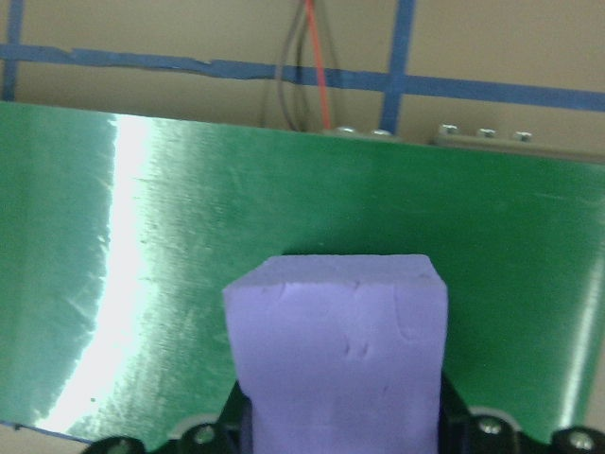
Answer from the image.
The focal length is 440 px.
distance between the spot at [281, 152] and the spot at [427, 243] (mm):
69
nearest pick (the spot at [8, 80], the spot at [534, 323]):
spot at [534, 323]
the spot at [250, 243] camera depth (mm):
184
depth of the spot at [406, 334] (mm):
120
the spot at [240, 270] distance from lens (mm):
186
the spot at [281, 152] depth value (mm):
178
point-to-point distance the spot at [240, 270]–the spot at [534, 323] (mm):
119
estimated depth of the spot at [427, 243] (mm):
173
